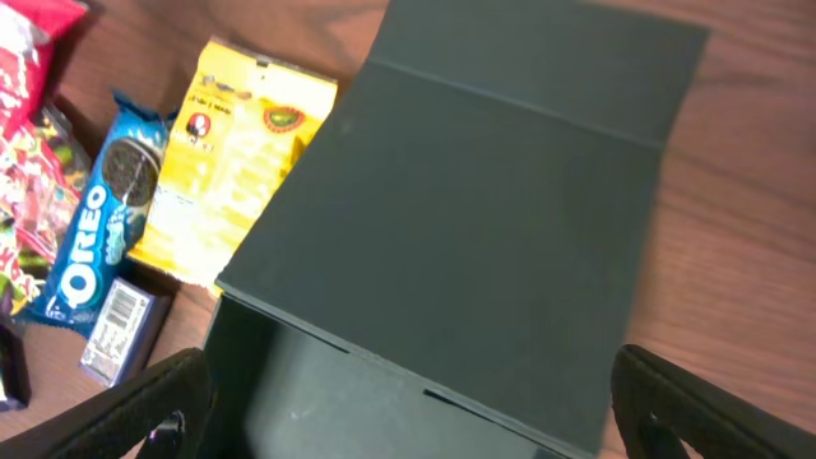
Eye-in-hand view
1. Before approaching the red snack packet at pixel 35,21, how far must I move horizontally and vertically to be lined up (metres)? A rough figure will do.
left 0.29 / up 0.08
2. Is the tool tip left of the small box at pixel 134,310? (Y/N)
N.
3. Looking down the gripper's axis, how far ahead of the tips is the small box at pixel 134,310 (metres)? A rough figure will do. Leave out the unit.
0.17
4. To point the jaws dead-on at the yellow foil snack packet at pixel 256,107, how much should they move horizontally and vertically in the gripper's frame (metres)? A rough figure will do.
left 0.10 / up 0.03
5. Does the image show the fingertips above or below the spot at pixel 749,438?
Above.
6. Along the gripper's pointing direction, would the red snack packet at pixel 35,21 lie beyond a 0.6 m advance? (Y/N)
N.
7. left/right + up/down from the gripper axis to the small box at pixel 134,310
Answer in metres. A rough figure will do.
left 0.20 / down 0.11
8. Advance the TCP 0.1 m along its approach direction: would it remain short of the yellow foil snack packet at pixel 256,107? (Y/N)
Y.
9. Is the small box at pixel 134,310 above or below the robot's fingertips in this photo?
Above.
